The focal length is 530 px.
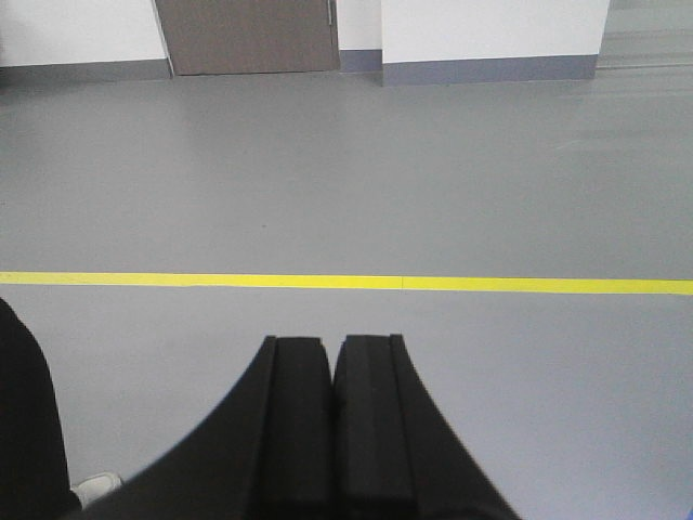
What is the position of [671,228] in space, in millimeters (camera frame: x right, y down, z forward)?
(958, -19, 1525)

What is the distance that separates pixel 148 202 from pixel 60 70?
5.512 feet

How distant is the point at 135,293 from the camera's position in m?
1.508

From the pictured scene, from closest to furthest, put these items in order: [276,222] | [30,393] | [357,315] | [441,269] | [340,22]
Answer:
[30,393]
[357,315]
[441,269]
[276,222]
[340,22]

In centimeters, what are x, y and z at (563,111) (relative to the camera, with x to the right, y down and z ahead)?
(94.0, -50.6, 220.1)

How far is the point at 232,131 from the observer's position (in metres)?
2.355

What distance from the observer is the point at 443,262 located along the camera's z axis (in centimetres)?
149.3

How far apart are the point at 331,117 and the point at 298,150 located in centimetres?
32.3

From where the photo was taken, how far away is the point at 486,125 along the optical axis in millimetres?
2171

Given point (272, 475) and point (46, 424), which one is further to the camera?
point (46, 424)

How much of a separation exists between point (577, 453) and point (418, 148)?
50.89 inches

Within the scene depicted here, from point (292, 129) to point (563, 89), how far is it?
1.208 metres

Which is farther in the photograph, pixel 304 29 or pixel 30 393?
pixel 304 29

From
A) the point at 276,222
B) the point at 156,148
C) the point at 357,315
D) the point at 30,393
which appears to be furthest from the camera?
the point at 156,148

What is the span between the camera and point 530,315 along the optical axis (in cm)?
129.6

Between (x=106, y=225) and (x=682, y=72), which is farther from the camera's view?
(x=682, y=72)

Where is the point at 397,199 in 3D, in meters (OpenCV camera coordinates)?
(0.213, -0.116, 1.777)

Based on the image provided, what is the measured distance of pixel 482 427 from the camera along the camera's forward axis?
1063 millimetres

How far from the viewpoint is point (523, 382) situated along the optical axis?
3.740 ft

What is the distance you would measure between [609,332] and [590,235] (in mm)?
385

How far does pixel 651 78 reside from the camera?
2.389 metres

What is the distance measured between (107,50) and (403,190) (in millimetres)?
2061

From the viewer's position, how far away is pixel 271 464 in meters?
0.089
